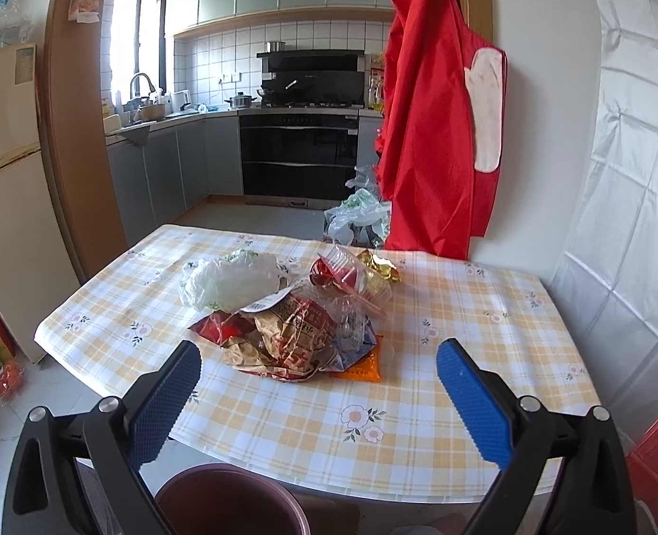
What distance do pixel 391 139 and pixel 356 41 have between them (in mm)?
2073

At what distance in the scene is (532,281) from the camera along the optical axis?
667mm

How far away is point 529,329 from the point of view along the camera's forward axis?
1.692 ft

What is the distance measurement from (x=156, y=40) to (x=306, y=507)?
339.3 centimetres

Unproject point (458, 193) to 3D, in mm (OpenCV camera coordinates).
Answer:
(302, -169, 620)

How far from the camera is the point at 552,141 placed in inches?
20.15

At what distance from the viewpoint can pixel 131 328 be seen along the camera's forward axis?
1.584ft

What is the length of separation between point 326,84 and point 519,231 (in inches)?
81.91

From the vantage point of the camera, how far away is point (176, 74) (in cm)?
212.1

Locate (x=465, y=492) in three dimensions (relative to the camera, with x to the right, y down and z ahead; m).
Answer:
(0.179, 0.291, 0.265)

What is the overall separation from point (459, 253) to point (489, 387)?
698mm

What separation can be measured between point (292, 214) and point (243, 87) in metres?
1.37

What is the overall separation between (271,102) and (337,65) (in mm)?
645

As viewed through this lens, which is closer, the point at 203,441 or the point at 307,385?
the point at 203,441

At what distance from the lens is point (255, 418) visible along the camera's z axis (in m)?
0.37

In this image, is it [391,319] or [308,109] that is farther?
[308,109]

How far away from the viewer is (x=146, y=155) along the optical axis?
143.7 cm

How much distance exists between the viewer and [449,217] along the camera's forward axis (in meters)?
0.66

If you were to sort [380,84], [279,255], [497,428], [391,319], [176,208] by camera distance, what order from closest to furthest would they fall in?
[497,428], [391,319], [279,255], [380,84], [176,208]

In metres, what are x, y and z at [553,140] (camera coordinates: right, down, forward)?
(0.553, -0.304, 0.510)

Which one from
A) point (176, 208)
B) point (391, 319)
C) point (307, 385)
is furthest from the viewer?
point (176, 208)

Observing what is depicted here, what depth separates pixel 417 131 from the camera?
58.7 centimetres

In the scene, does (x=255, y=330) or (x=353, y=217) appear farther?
(x=353, y=217)
